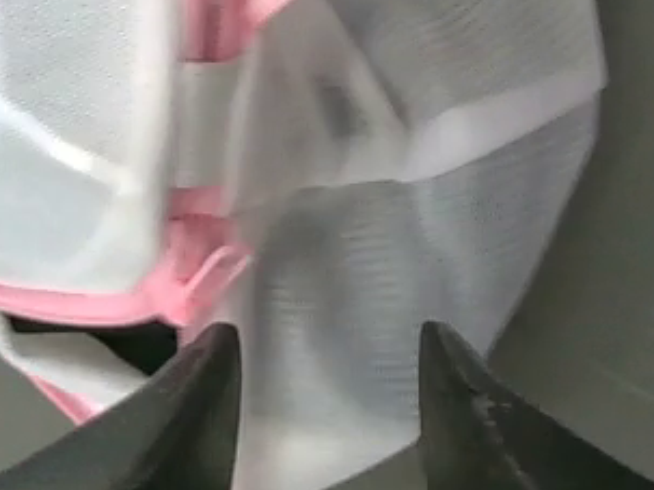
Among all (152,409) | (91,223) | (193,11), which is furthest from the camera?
(91,223)

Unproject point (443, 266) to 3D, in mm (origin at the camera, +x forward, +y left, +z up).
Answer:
(186, -26, -5)

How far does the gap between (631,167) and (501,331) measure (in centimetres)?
5.4

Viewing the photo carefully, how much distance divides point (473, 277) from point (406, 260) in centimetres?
1.7

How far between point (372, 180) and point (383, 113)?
1.4 cm

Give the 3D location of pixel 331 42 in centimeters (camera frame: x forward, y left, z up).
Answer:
(15.9, -0.1, 3.8)

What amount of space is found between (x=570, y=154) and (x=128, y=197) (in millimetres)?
111

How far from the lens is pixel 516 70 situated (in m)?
0.181

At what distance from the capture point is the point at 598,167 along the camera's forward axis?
216 mm

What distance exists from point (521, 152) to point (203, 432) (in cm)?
11.2

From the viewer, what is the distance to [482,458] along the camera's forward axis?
0.089m

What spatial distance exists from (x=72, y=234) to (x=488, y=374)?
8.3 cm

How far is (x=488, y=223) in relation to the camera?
0.189 metres

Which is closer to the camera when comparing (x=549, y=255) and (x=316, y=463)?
(x=316, y=463)

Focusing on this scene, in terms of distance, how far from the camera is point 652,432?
8.49 inches

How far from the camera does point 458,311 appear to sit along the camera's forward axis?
191mm

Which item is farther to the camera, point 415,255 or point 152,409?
point 415,255

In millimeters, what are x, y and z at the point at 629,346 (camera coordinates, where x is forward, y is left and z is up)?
(216, -78, -26)

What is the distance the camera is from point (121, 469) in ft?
0.275

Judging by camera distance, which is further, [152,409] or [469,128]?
[469,128]

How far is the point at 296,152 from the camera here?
0.542 ft

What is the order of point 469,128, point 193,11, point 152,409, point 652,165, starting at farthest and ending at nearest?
point 652,165, point 469,128, point 193,11, point 152,409

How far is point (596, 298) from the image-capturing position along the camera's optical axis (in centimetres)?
21.8
